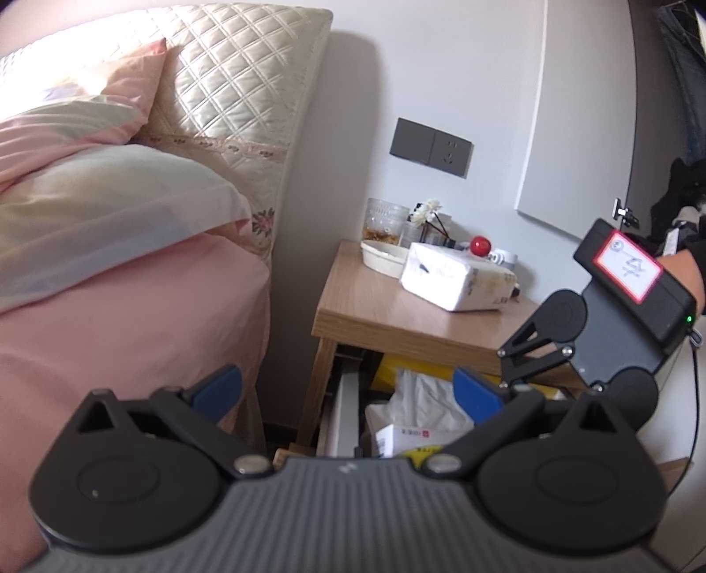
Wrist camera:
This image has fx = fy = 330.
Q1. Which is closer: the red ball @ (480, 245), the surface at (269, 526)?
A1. The surface at (269, 526).

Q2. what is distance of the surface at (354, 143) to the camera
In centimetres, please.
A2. 64.5 centimetres.

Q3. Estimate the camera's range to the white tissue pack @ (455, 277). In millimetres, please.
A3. 337 millimetres.

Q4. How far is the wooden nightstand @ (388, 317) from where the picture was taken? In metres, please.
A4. 0.284 metres.

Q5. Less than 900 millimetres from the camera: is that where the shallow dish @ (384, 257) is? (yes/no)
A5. Yes.

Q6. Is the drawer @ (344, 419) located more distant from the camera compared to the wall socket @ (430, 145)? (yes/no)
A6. No.

